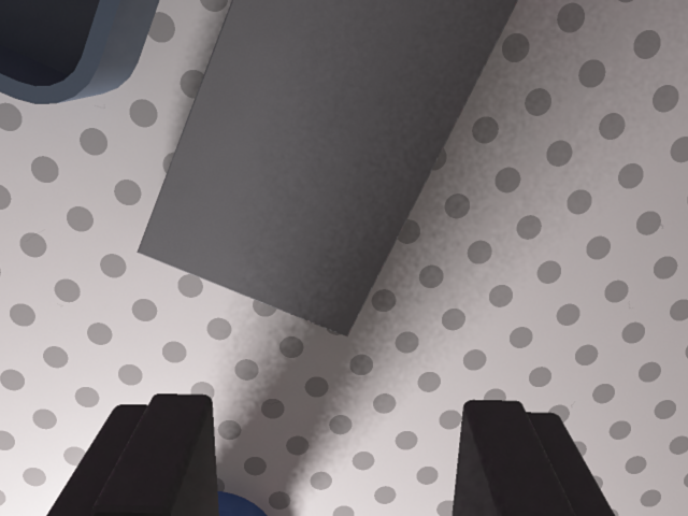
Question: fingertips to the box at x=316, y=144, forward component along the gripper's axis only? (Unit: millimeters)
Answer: 228 millimeters along the approach axis.

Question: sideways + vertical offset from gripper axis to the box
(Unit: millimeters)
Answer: Translate 13 millimeters left and 11 millimeters up.

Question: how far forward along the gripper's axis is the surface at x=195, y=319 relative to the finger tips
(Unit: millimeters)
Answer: Still 259 millimeters.

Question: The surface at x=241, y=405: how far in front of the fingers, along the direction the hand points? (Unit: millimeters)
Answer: Around 259 millimeters forward.

